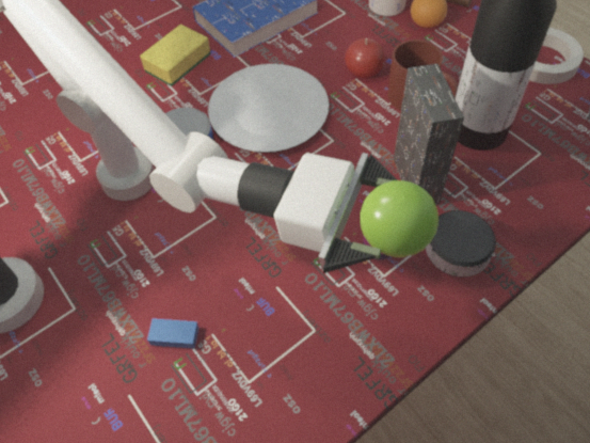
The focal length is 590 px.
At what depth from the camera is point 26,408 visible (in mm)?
695

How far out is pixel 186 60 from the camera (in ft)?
3.179

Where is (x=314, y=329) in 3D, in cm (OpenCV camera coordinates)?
(2.4, 13.2, 73.6)

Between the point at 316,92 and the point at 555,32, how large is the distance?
16.57 inches

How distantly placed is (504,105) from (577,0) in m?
1.554

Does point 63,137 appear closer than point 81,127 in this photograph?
No

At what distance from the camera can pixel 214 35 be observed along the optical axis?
1.033 m

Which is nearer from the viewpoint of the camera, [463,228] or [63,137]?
[463,228]

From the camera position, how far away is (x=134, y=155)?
2.694 ft

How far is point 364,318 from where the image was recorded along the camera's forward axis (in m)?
0.741

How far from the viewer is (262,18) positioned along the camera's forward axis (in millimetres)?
1015

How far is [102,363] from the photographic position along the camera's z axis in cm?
72.1

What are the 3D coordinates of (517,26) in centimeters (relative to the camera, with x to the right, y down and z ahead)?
(26.4, -23.1, 68.9)

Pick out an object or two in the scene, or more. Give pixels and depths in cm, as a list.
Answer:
- sponge [175,54]: 96.4 cm
- bottle [506,45]: 71.6 cm

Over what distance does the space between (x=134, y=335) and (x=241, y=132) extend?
13.45 inches

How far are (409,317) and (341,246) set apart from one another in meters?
0.223

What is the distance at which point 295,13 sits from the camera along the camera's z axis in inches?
40.64
